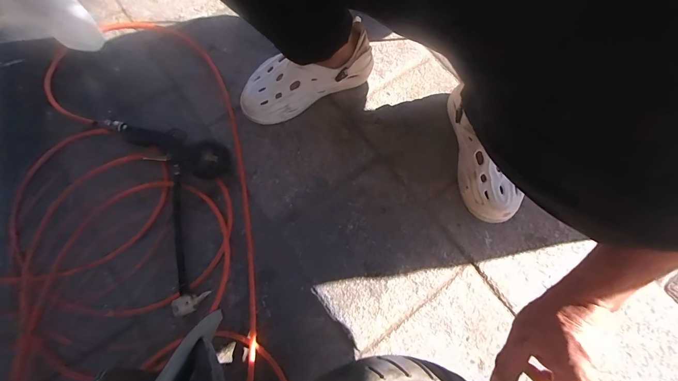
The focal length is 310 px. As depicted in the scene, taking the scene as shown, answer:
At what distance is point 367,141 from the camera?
0.640 meters

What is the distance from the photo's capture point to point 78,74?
62.1 cm

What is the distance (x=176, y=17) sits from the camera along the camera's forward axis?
2.296 ft

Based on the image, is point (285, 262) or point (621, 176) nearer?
point (621, 176)

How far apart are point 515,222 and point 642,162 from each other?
336mm

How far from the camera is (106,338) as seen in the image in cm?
48.3

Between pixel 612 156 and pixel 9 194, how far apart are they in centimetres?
89.5

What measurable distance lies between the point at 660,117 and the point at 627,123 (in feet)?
0.070

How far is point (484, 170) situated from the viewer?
1.782 feet

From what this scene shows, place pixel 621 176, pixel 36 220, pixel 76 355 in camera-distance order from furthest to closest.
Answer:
pixel 36 220, pixel 76 355, pixel 621 176

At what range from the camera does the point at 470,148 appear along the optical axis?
1.836ft

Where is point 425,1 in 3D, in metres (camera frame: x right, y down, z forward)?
(0.104, -0.227, 0.376)

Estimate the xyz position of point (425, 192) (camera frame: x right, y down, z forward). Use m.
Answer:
(0.164, 0.004, 0.593)

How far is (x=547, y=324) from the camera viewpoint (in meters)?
0.329

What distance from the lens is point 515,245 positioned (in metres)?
0.565

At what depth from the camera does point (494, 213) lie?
54.5 centimetres

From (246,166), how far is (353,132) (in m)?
0.224

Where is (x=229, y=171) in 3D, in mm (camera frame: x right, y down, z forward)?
(-199, -34, 570)

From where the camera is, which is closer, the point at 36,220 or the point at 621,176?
the point at 621,176

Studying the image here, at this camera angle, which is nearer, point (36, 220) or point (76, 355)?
point (76, 355)

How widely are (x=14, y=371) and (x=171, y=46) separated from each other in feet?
2.025

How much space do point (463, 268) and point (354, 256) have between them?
19.5cm

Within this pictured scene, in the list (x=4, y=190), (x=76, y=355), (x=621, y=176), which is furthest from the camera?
(x=4, y=190)
